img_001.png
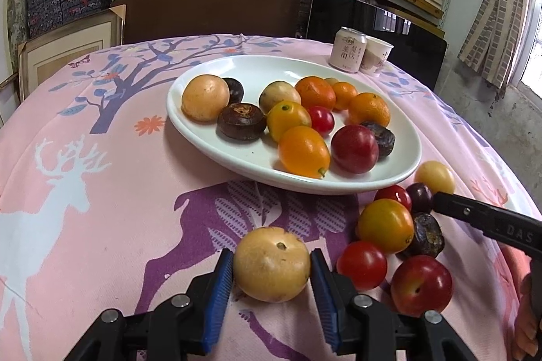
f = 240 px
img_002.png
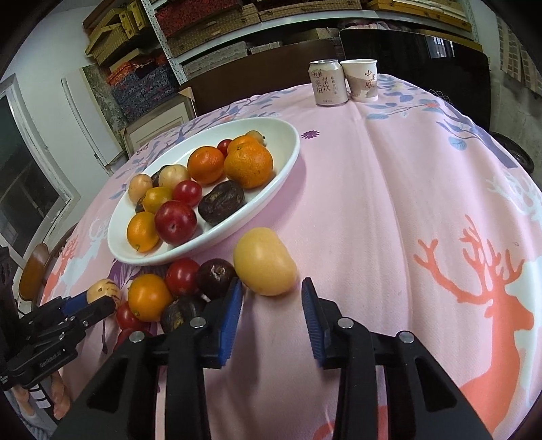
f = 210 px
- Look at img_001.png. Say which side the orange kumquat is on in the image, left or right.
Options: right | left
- right
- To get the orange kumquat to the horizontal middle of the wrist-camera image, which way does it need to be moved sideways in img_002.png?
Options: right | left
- right
